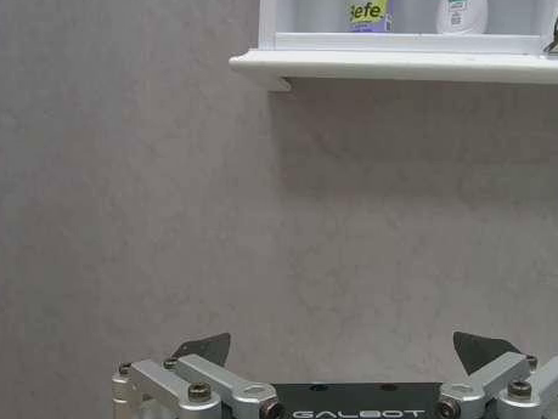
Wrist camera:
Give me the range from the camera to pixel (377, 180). The estimated depth of pixel (377, 180) from the camera is 54.7 centimetres.
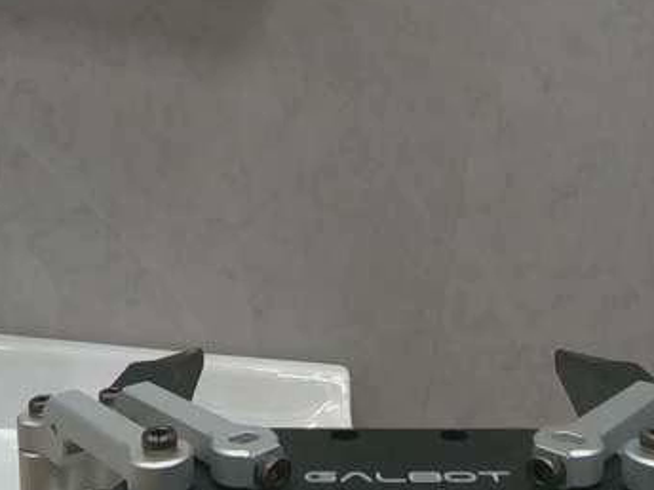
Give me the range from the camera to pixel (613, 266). The estimated depth of pixel (613, 266) from the camera is 63.9 centimetres.
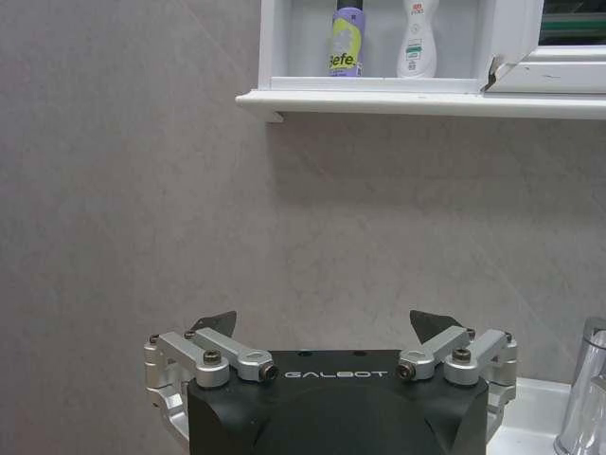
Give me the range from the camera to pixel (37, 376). The estimated depth of pixel (37, 376) from the camera is 69.7 centimetres.
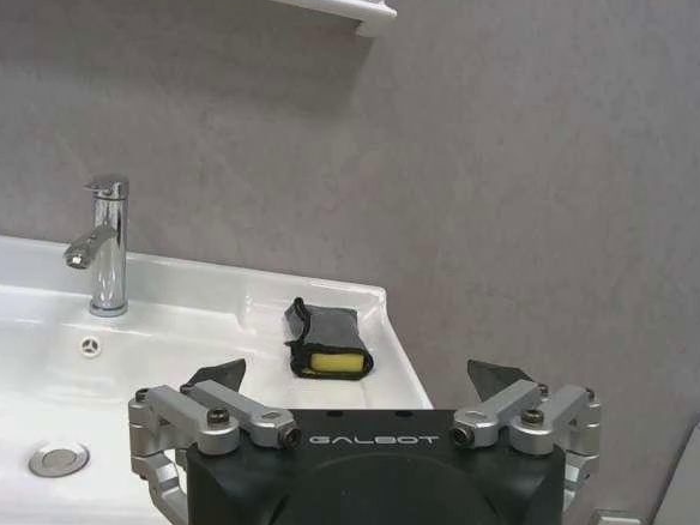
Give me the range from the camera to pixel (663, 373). The estimated depth of pixel (663, 373) from the camera is 86.4 centimetres.
